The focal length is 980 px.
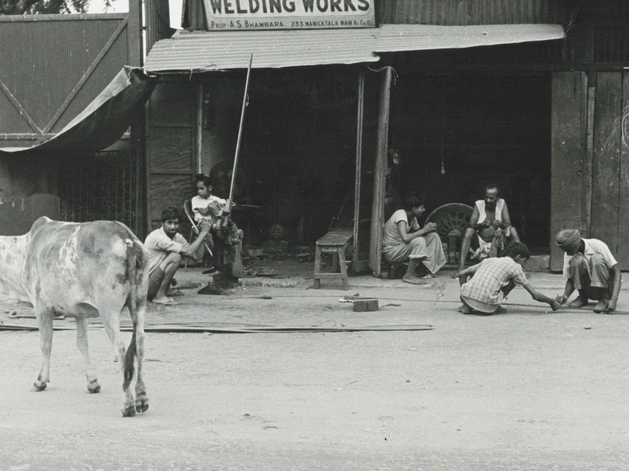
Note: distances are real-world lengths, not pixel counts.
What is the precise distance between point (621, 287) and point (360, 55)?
15.1ft

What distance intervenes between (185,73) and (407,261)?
4153 millimetres

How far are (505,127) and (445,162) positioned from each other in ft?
4.12

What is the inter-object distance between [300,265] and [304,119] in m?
3.72

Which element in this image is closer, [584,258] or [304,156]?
[584,258]

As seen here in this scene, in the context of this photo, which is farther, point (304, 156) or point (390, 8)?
point (304, 156)

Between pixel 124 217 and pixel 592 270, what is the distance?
770cm

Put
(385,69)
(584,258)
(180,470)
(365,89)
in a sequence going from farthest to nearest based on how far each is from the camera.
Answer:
(365,89), (385,69), (584,258), (180,470)

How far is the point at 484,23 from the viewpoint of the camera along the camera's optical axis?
564 inches

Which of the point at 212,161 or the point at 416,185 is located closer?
the point at 212,161

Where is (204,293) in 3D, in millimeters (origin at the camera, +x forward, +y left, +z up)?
(12637, 1429, -750)

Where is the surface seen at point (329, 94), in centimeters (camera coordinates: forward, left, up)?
(1713, -27, 246)

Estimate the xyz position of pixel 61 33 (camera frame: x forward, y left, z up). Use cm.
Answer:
(1569, 404, 323)

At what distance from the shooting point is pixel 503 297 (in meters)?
11.0

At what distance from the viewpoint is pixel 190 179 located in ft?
49.1

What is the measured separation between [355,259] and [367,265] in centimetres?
43

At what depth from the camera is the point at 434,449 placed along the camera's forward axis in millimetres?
6164

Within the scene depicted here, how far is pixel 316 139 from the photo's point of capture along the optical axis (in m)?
18.1

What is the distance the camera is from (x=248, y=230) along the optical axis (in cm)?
1679

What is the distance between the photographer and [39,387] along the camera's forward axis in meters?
7.82

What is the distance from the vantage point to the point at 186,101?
14.9m

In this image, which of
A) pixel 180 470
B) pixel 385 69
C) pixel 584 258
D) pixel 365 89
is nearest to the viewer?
pixel 180 470

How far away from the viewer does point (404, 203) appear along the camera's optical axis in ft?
59.3
